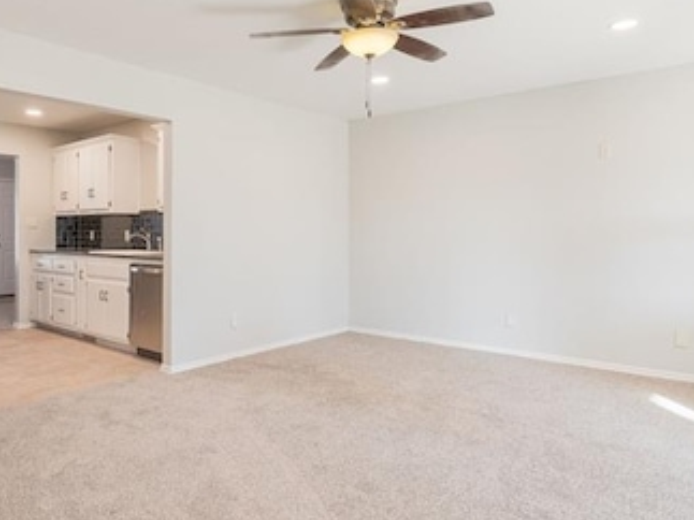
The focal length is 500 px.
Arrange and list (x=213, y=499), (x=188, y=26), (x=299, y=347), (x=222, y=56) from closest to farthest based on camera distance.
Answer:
(x=213, y=499)
(x=188, y=26)
(x=222, y=56)
(x=299, y=347)

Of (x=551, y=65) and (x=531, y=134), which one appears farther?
(x=531, y=134)

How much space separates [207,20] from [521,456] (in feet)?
9.68

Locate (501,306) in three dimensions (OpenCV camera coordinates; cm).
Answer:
(142, 41, 493)

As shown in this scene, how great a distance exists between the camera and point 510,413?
3.33 meters

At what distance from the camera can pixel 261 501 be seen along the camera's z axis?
217cm

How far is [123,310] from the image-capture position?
4677mm

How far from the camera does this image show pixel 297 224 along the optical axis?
17.1 ft

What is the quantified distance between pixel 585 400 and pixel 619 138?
7.06ft

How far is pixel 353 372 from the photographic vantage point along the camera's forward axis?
4.16m

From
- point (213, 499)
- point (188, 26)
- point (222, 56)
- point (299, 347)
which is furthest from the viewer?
point (299, 347)

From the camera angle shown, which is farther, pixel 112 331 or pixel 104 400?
pixel 112 331

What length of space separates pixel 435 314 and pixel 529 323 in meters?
0.92

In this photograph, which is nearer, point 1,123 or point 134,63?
point 134,63

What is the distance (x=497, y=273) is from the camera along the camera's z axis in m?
4.93

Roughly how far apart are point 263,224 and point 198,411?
208 cm

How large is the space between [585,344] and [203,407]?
3.23 m

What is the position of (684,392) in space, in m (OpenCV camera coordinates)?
(2.34, 0.91, 3.84)

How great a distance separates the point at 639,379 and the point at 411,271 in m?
2.18

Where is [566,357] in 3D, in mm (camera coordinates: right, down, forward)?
(1865, 824, 4627)

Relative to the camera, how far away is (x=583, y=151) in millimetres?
4445

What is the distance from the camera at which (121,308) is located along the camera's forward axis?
470cm

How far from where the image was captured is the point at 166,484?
2.27 m
